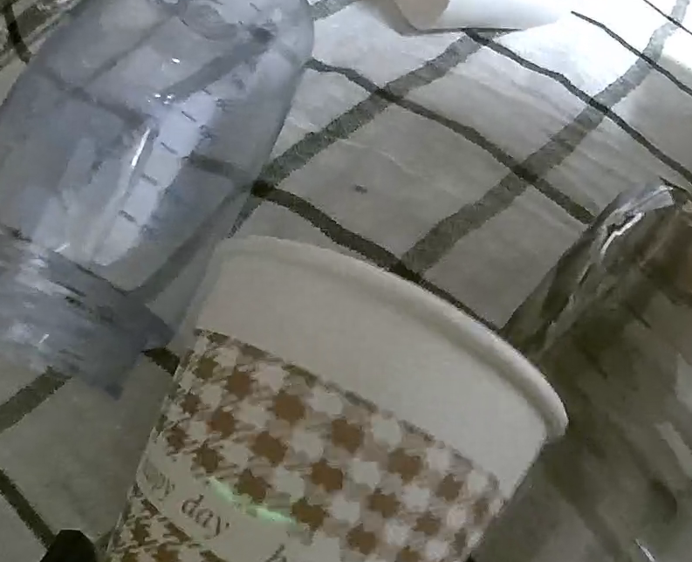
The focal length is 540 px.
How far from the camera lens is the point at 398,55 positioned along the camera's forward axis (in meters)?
0.19

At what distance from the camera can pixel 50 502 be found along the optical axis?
0.12 meters

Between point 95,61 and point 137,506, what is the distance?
0.305 ft

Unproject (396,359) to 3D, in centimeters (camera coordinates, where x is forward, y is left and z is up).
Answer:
(6.8, -0.7, -1.0)

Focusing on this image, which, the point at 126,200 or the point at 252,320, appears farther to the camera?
the point at 126,200

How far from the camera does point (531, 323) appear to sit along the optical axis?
9.3 centimetres

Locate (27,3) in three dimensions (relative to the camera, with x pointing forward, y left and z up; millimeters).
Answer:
(210, 147, 150)

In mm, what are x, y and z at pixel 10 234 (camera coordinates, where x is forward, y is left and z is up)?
(89, 63, 12)

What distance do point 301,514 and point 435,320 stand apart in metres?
0.03

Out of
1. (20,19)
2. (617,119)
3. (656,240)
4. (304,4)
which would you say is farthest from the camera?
(20,19)

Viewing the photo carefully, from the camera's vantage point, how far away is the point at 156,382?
0.446 feet

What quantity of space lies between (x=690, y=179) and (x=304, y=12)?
149 millimetres

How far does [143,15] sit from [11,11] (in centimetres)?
16.5

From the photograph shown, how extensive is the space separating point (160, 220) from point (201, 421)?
0.187ft

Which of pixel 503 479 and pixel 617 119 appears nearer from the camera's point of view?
pixel 503 479

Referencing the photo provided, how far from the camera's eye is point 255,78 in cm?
13.2

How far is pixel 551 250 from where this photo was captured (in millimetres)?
156

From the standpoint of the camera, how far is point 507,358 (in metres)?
0.07

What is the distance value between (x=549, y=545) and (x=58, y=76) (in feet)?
0.53

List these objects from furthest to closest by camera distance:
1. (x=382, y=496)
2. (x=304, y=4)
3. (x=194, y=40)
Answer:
1. (x=304, y=4)
2. (x=194, y=40)
3. (x=382, y=496)

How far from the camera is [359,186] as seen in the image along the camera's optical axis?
16.4cm

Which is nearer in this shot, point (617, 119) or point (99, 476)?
point (99, 476)

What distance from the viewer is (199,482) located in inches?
2.71
